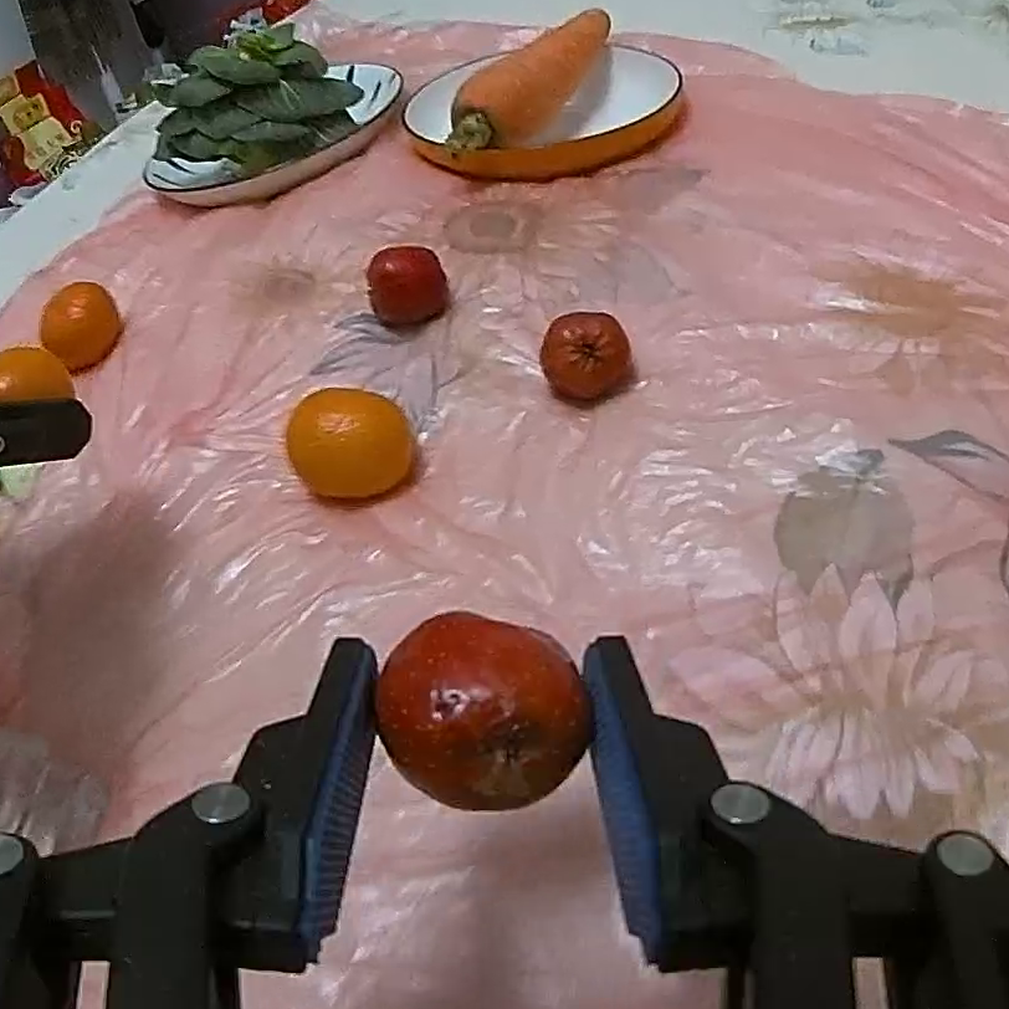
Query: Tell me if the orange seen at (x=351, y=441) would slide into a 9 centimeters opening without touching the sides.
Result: yes
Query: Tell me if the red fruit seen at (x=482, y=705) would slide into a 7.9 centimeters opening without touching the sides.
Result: yes
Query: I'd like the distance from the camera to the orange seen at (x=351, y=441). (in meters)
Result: around 0.254 meters
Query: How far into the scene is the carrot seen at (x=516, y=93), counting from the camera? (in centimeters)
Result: around 38.3 centimeters
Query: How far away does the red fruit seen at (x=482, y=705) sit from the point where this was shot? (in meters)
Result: around 0.100 meters
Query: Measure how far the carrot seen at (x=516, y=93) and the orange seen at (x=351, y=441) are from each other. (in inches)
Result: around 9.5 inches
